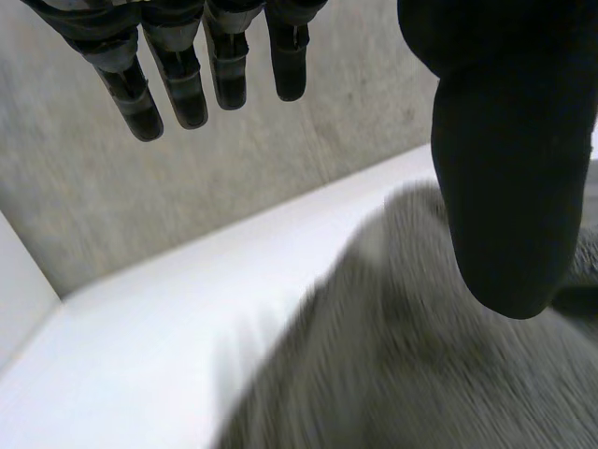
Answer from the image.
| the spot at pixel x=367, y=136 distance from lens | 76.2 cm |
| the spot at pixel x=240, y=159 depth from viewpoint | 71.3 cm |
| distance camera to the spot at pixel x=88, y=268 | 69.5 cm |
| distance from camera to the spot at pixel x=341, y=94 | 72.7 cm |
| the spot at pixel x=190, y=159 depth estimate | 69.0 cm |
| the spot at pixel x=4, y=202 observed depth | 63.4 cm |
